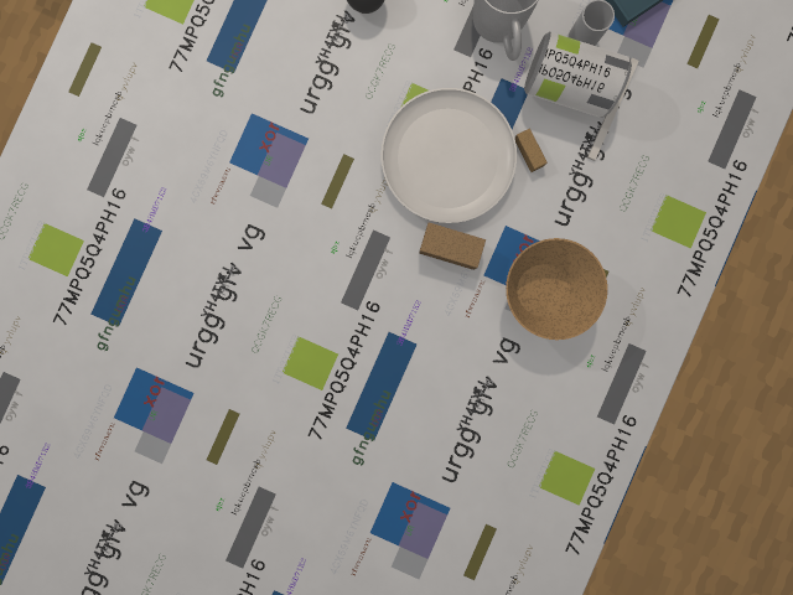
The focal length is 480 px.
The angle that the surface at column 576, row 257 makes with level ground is 65 deg.
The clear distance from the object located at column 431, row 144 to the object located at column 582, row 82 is 3.8 cm.
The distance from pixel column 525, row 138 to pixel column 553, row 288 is 20.1 cm.
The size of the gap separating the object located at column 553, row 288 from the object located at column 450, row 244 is 4.0 cm.
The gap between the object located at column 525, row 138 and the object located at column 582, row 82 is 3.9 cm.
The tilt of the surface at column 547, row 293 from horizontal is 0 deg.
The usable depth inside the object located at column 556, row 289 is 5.3 cm.
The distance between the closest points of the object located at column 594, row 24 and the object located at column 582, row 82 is 1.5 cm.
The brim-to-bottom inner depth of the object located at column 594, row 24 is 5.0 cm.
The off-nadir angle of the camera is 1 deg.
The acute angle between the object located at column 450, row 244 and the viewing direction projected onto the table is 72 deg.
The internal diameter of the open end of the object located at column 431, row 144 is 17.4 cm.
